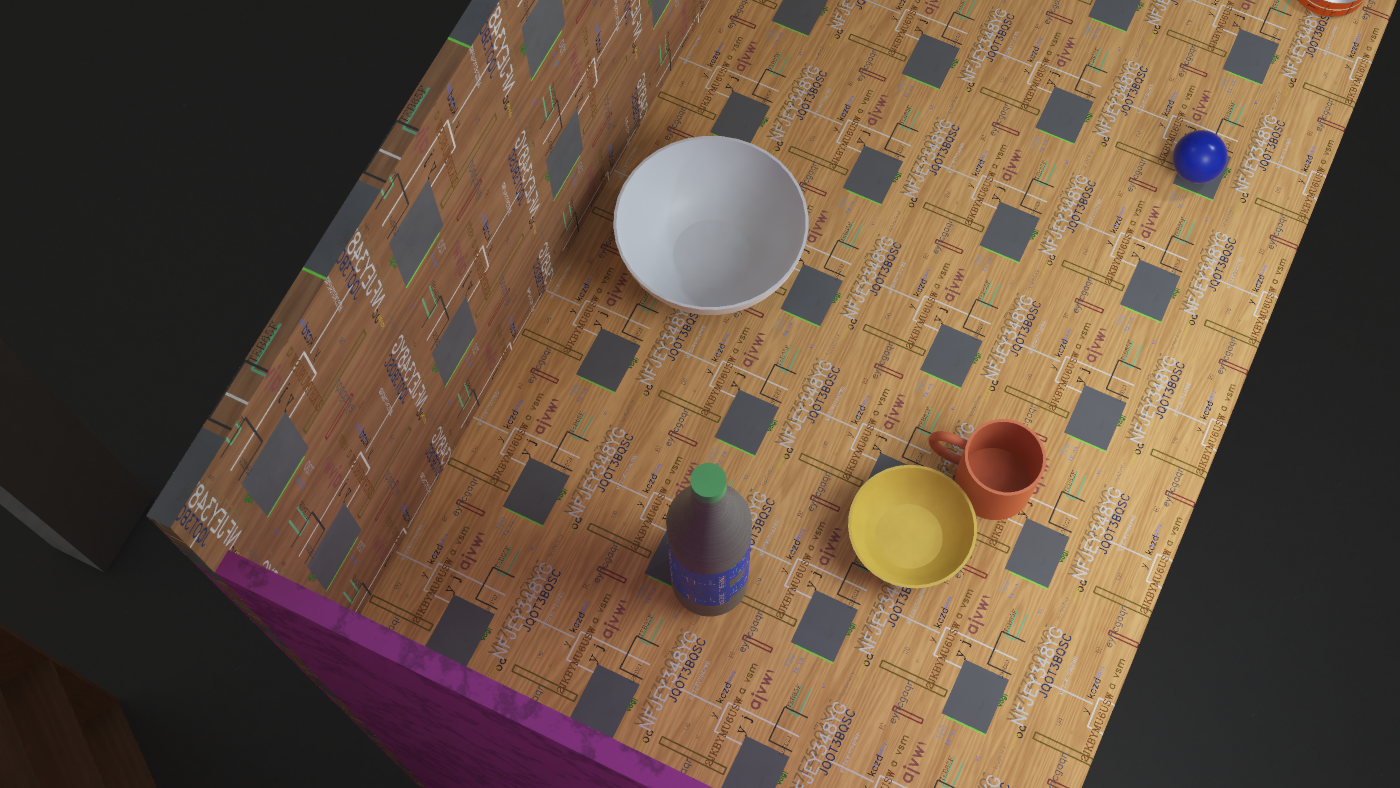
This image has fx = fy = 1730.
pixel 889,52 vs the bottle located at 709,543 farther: pixel 889,52
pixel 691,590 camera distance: 1.61 m
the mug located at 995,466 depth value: 1.74 m
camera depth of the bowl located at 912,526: 1.71 m
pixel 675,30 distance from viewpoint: 1.86 m
